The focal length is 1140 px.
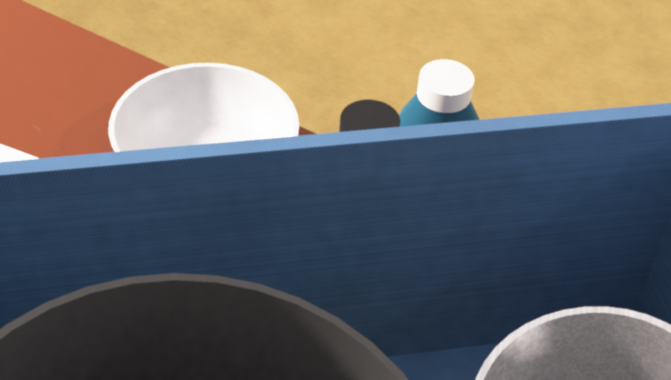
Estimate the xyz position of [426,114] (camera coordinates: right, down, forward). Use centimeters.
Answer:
(5.1, -4.2, 63.5)

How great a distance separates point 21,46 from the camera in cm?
80.5

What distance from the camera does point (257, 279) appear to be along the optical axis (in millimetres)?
564

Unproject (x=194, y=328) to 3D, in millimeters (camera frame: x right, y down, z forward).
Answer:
(-51, 50, 411)

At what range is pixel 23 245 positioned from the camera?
0.516 meters

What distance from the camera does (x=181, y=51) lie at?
1.821m

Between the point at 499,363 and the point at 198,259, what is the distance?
174 millimetres

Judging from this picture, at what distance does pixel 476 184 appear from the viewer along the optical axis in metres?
0.542

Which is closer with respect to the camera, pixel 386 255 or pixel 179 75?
pixel 386 255

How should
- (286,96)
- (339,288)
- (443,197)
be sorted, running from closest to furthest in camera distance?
(443,197)
(339,288)
(286,96)

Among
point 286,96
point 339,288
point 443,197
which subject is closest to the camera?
point 443,197

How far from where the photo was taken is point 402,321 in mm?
610

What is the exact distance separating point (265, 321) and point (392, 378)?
5.2 cm

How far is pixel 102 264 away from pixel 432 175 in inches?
6.29

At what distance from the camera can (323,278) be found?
1.877 ft

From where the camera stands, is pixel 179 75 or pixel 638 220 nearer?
pixel 638 220

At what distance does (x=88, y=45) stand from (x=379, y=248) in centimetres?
34.1

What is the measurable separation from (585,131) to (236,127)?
0.286 m

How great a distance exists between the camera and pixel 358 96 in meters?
1.767

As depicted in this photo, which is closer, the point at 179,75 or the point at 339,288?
the point at 339,288

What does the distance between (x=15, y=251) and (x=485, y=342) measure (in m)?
0.265

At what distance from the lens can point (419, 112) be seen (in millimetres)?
638

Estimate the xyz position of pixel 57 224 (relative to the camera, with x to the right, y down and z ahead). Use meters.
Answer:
(-0.124, 0.015, 0.510)
